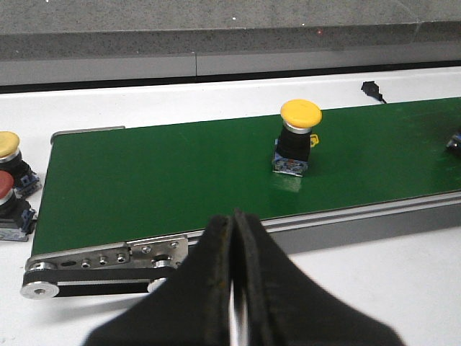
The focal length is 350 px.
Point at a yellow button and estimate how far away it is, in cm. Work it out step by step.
Pixel: (301, 113)
Endpoints: (281, 113), (321, 113)
Apparent span = 321 - 281 = 40 px
True span ~ 3.8 cm
Depth = focal length * true span / apparent span = 350 * 3.8 / 40 = 33.2 cm
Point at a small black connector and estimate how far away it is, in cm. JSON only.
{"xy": [370, 88], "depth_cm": 60.9}
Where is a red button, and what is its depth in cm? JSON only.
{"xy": [7, 180], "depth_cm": 34.2}
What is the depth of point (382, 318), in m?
0.35
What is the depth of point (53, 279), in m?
0.28
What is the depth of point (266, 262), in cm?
7.9
